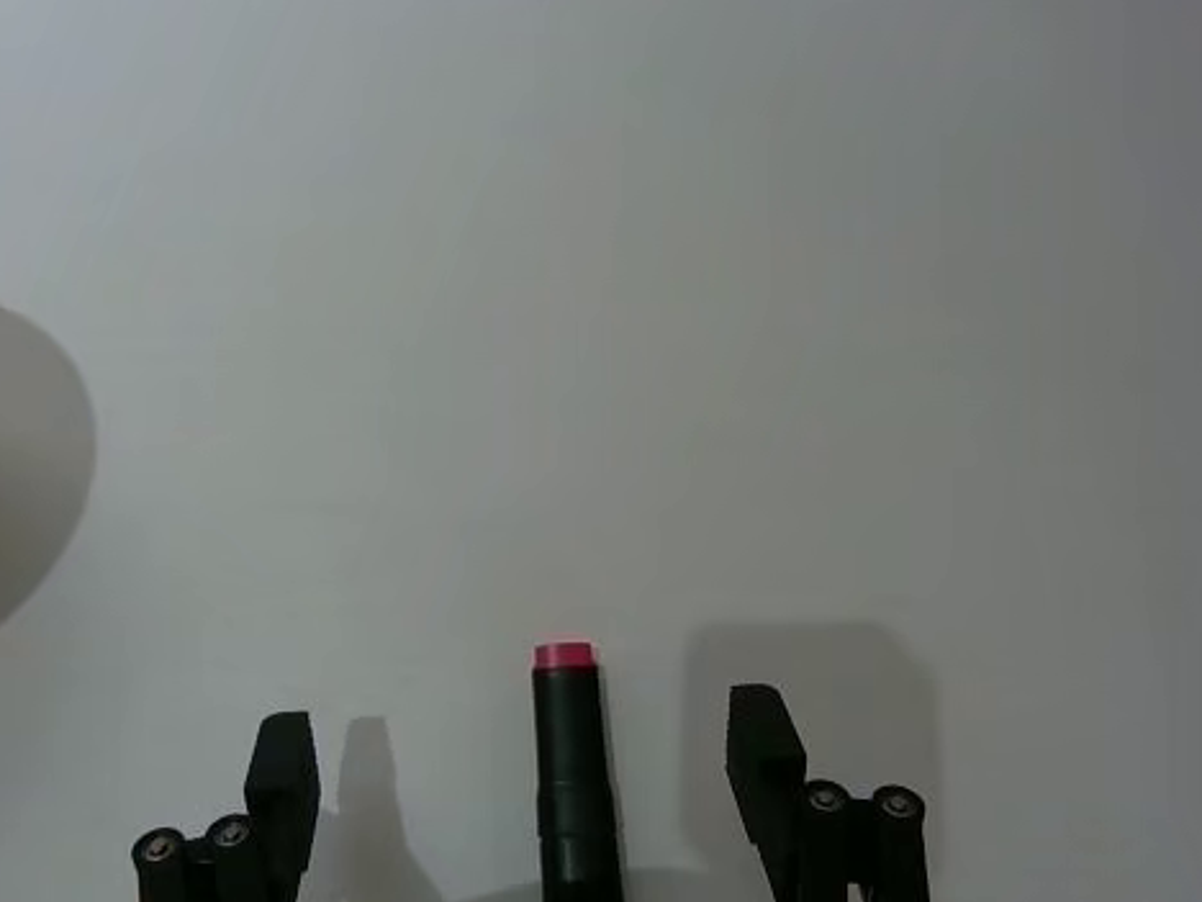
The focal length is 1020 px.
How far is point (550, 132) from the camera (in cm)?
27.3
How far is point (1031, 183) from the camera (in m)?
0.27
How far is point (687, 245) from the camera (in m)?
0.26
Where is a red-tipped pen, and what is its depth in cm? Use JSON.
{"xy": [561, 792], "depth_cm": 20.0}
